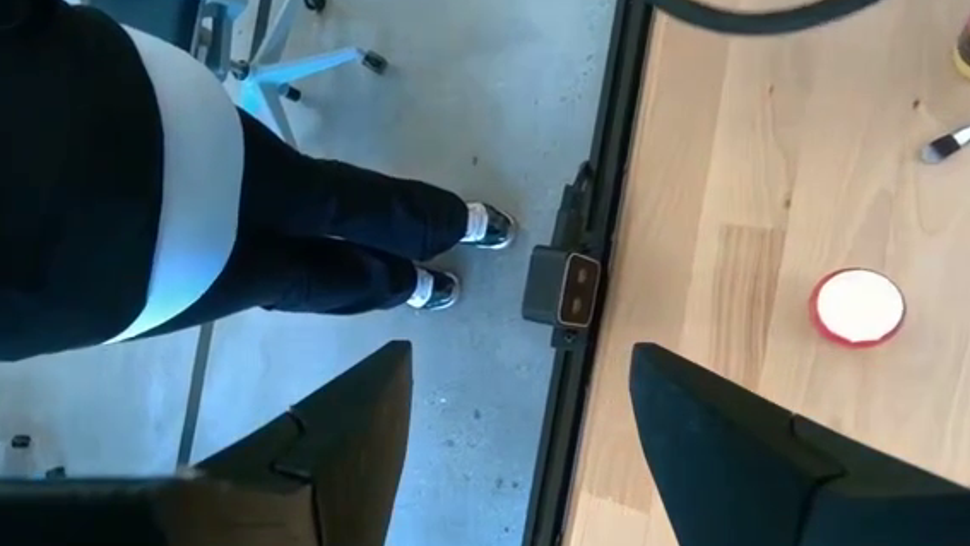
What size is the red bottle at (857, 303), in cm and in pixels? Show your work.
Physical span ≈ 3.0 cm
Endpoints: (857, 269), (857, 348)
Span in pixels = 348 − 269 = 79 px
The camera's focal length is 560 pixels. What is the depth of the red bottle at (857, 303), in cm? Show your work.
Depth = focal length × physical span ÷ span in pixels = 560 × 3.0 ÷ 79 = 21.3 cm
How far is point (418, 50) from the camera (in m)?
1.565
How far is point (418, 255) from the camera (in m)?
1.130
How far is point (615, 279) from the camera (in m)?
0.364
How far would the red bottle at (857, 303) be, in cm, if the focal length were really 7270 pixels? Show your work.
Depth = focal length × physical span ÷ span in pixels = 7270 × 3.0 ÷ 79 = 276.1 cm
